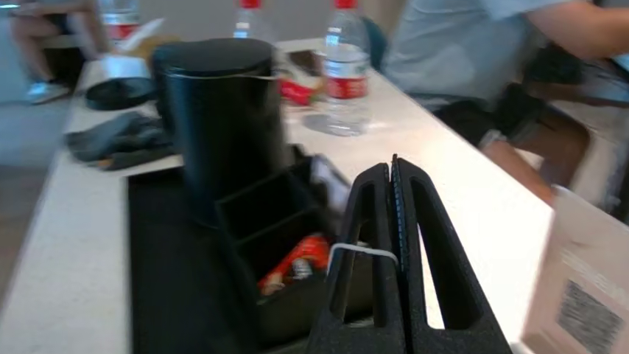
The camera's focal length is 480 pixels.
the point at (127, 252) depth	52.7 centimetres.
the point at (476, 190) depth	59.3 centimetres.
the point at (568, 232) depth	30.2 centimetres.
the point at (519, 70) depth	115.7 centimetres.
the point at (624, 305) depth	27.0 centimetres.
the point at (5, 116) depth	318.5 centimetres.
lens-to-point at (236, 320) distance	43.0 centimetres.
